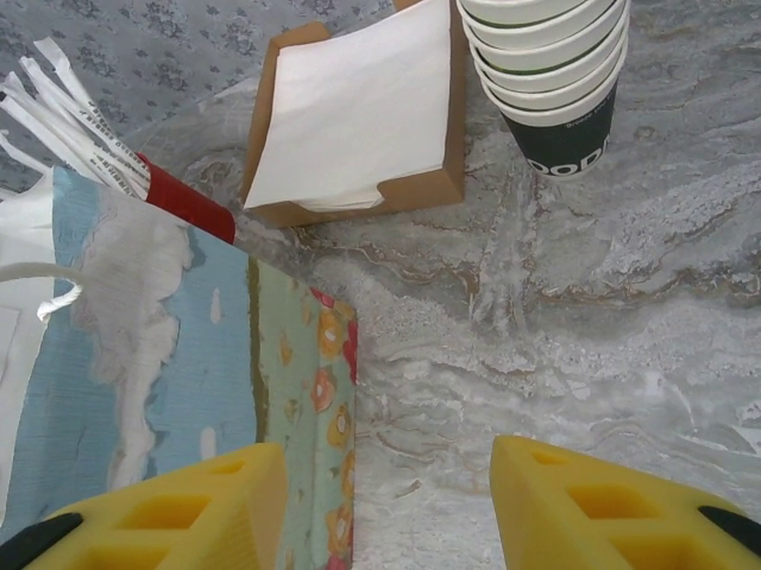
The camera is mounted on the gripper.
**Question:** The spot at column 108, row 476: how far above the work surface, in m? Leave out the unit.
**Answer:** 0.224

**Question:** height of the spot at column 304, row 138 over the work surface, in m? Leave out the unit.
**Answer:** 0.046

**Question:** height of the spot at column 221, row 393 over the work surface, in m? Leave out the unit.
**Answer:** 0.167

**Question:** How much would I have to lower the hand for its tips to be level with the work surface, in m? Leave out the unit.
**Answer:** 0.271

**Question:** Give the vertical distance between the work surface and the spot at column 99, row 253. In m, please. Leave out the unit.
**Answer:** 0.250

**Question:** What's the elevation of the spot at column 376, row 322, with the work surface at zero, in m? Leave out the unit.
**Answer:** 0.000

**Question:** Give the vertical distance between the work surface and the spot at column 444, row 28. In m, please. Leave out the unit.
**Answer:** 0.043

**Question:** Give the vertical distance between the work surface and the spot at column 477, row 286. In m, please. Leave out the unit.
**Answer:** 0.000

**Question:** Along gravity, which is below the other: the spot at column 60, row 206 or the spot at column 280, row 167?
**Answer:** spot at column 280, row 167

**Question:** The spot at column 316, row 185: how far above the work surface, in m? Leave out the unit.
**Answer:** 0.053

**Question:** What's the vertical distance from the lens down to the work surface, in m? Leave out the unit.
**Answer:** 0.362

